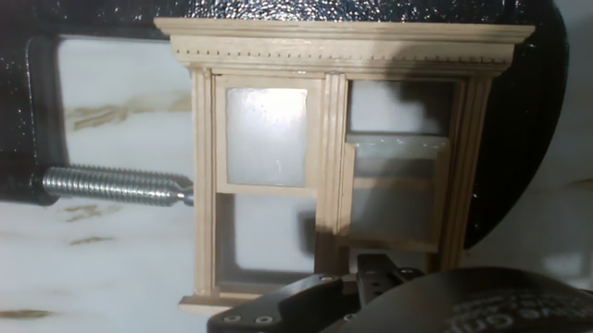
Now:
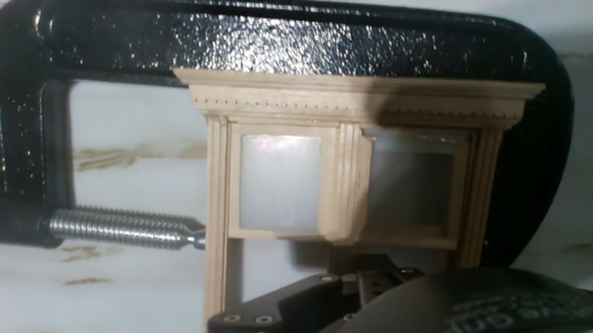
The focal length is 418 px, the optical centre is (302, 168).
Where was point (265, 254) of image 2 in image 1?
[256, 211]
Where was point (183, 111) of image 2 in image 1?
[170, 67]
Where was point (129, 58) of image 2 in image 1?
[112, 12]
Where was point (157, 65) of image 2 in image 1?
[140, 18]
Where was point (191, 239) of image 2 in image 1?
[181, 195]
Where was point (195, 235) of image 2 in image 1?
[185, 191]
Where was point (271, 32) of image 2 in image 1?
out of view
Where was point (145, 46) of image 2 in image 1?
[128, 1]
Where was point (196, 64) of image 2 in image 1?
[180, 16]
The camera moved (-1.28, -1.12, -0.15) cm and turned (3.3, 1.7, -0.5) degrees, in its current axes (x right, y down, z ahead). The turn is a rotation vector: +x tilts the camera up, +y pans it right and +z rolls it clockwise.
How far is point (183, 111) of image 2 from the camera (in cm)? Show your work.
Same point in image 1: (170, 67)
Lens distortion: small
With the camera's turn undone = (170, 67) rotated by (-3.3, -1.7, 0.5) degrees = (159, 90)
Disparity in x = 159 - 183 = -24 px
Pixels from centre = 159 - 302 = -143 px
Depth = (focal length · move right - pixels from centre · move ahead) / disparity = (418 · (-1.28) - (-143) · (-0.15)) / (-24) = (-535.04 - 21.45) / (-24) = -556.49 / (-24) = 23.2 cm
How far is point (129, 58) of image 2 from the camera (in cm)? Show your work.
Same point in image 1: (112, 12)
Lens distortion: small
With the camera's turn undone = (112, 12) rotated by (-3.3, -1.7, 0.5) degrees = (102, 35)
Disparity in x = 102 - 129 = -27 px
Pixels from centre = 102 - 302 = -200 px
Depth = (focal length · move right - pixels from centre · move ahead) / disparity = (418 · (-1.28) - (-200) · (-0.15)) / (-27) = (-535.04 - 30) / (-27) = -565.04 / (-27) = 20.9 cm
